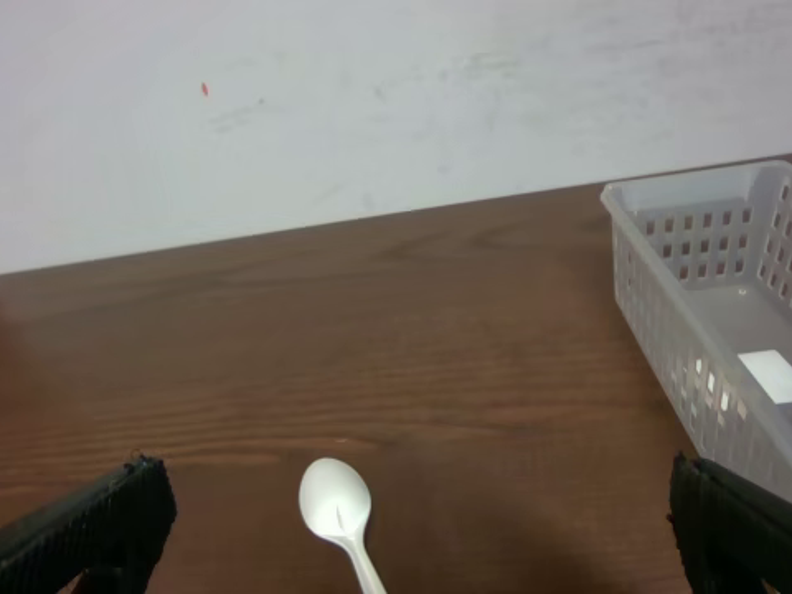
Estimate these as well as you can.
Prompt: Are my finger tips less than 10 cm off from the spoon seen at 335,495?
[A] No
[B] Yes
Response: A

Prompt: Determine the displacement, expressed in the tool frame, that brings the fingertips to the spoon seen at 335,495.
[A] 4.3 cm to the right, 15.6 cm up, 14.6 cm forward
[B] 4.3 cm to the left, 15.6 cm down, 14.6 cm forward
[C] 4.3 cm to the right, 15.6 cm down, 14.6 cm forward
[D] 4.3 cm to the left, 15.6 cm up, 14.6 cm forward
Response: B

